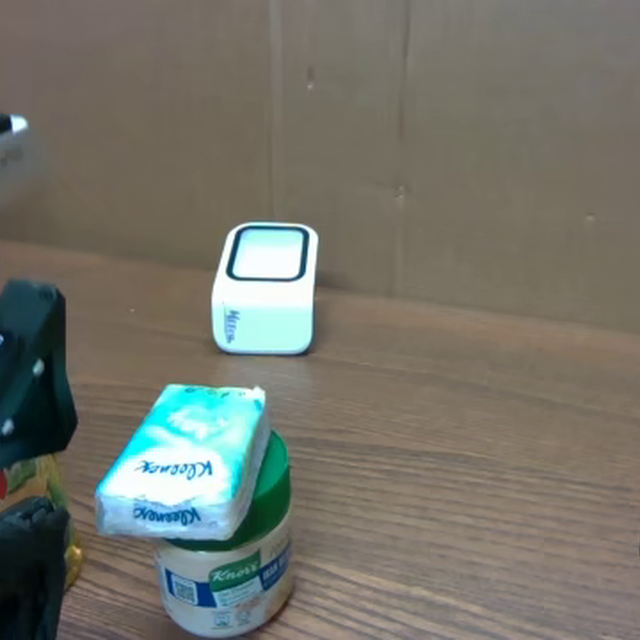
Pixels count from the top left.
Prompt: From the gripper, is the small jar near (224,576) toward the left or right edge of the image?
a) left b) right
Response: a

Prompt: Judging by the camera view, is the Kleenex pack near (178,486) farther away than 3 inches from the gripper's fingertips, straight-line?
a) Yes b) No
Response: a

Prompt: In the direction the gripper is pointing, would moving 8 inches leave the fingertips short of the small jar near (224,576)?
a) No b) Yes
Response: a

